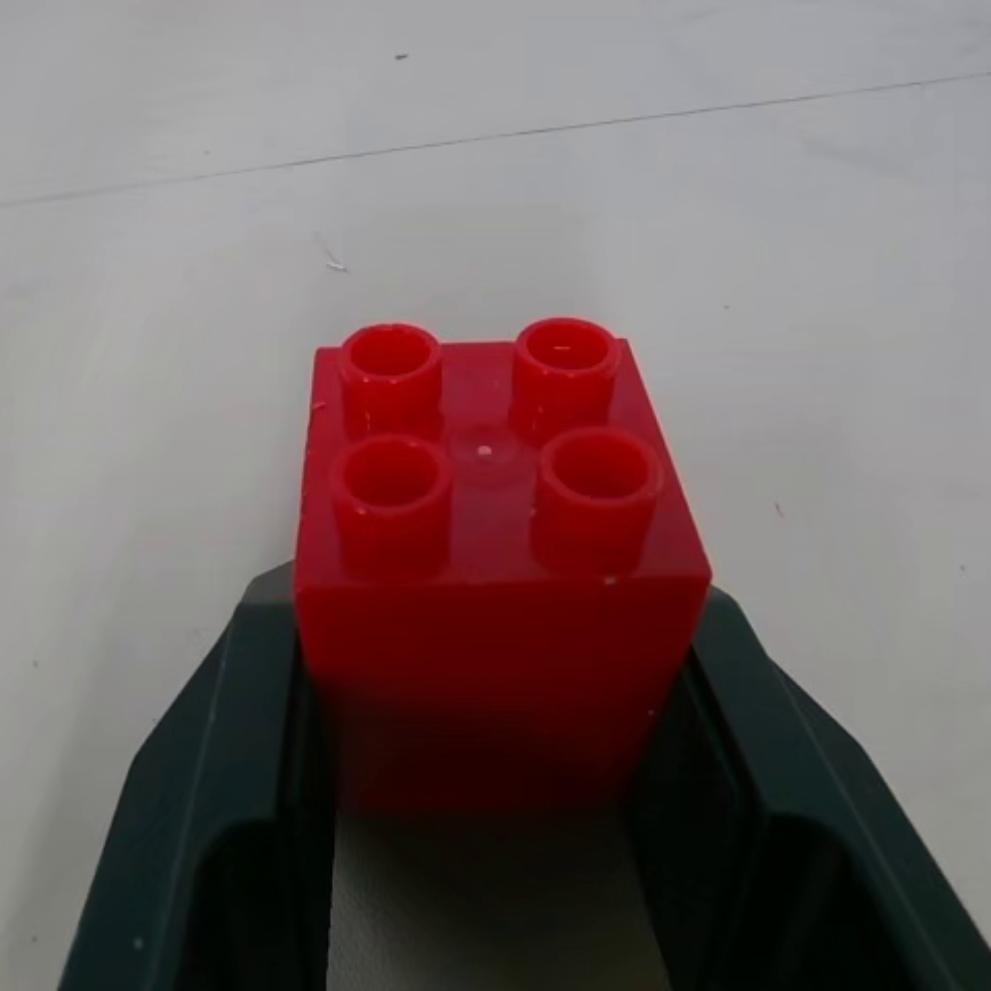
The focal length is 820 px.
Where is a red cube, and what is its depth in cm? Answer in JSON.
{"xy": [504, 566], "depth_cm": 6.1}
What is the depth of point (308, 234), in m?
0.16
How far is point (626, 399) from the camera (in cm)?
7.7
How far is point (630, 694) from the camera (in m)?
0.07
